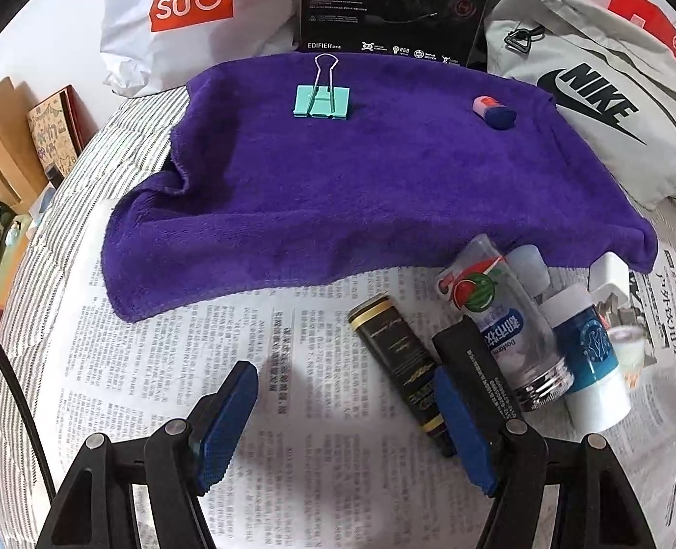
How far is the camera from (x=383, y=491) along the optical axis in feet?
0.325

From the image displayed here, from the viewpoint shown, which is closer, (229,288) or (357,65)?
(229,288)

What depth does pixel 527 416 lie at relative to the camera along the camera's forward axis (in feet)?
0.380

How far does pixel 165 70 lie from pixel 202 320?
0.965ft

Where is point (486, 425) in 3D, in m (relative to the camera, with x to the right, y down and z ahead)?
(0.041, 0.042, 0.069)

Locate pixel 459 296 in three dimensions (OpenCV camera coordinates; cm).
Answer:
(5.3, 0.9, 12.4)

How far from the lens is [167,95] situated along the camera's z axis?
0.261 m

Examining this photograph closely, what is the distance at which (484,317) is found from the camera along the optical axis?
0.115 metres

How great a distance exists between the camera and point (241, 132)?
202 millimetres

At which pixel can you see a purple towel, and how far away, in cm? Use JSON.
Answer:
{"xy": [351, 182], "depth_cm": 17.8}

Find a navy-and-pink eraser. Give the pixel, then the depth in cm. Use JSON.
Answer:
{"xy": [496, 112], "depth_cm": 21.7}

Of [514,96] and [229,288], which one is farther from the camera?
[514,96]

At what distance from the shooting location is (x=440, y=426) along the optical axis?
106 millimetres

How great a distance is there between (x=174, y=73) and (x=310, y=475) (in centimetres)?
37.7

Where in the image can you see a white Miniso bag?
(179,11)

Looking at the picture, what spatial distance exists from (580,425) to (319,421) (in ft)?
0.432

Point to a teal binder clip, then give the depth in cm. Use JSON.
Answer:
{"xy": [321, 100], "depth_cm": 20.8}

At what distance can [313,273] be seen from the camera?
0.141 metres

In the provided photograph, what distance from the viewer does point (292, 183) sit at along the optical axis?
0.577 feet

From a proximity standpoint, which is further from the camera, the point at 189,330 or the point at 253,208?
the point at 253,208

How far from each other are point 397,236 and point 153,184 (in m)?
0.124
